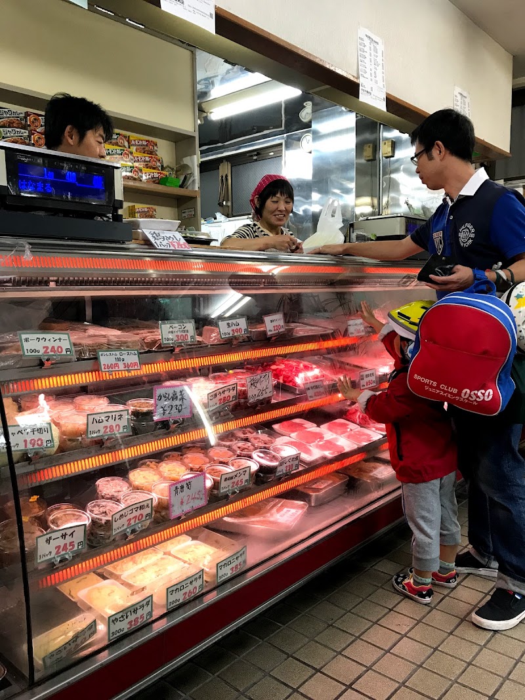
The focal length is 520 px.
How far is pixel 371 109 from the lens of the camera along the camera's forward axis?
12.7 ft

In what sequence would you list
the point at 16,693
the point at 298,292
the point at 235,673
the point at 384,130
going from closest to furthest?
the point at 16,693, the point at 235,673, the point at 298,292, the point at 384,130

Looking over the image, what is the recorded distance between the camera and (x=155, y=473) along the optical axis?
2.32 m

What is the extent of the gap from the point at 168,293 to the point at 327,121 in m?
3.71

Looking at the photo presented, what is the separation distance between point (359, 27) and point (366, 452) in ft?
8.91

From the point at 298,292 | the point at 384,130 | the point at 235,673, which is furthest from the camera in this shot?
the point at 384,130

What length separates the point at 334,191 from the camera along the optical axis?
5.24m

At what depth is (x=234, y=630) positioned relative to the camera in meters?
2.42

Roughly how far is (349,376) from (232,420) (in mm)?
1047

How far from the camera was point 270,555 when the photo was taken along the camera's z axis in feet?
7.82

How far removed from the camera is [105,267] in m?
1.78

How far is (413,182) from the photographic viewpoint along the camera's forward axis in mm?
5527

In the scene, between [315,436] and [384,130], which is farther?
[384,130]

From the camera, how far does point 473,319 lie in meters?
2.19

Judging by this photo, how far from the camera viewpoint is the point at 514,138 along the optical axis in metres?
6.74

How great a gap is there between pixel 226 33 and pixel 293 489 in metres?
2.42

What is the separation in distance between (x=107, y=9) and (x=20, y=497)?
6.89 feet

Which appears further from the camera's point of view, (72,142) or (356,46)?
(356,46)

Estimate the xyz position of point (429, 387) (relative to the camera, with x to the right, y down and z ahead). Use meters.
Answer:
(0.73, 0.16, 2.29)

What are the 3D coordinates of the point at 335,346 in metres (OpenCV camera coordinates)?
(0.43, -0.02, 3.09)

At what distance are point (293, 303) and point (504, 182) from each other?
4571 millimetres

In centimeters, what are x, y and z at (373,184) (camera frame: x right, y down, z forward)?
(116, -173, 545)
